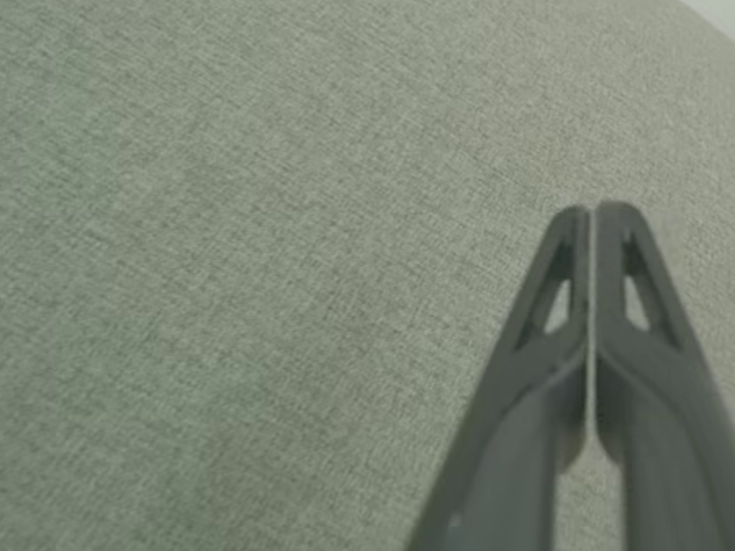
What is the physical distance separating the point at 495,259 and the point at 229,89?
3.41 inches

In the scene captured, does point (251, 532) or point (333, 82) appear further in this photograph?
point (333, 82)

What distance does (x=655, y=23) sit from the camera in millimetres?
373

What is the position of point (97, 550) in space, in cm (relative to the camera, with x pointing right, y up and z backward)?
(-4.8, -5.0, -16.6)

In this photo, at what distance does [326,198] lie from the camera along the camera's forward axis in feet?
0.725

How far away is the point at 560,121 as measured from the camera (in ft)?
0.905

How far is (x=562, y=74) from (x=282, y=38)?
109 mm

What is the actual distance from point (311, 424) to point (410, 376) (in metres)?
0.027

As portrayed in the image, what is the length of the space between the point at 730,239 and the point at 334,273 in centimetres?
15.6

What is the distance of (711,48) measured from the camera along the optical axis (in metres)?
0.389

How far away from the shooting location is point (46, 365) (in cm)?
17.9

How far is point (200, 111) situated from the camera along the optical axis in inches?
8.75

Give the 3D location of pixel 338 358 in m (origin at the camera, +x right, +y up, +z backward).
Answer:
(-0.006, -0.020, -0.199)

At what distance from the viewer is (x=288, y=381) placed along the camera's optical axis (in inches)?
7.56

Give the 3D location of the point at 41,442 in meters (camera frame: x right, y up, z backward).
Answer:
(-0.059, -0.031, -0.172)

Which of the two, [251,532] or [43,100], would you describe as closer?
[251,532]

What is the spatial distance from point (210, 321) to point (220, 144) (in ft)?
0.166

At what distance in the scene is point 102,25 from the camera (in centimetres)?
22.7

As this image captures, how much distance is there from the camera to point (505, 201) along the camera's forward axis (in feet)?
0.795

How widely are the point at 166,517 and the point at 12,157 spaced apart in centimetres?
8.7
